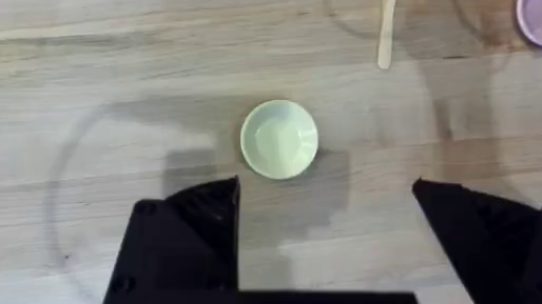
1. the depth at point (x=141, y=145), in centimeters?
roughly 37.2 centimeters
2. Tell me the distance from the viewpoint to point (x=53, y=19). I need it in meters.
roughly 0.353 meters
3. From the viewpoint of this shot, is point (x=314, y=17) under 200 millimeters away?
nope
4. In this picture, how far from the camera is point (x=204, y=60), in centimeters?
roughly 38.3 centimeters
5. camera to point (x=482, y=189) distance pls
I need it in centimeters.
roughly 44.7 centimeters
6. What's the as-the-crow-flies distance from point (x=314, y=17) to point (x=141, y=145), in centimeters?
roughly 22.0 centimeters
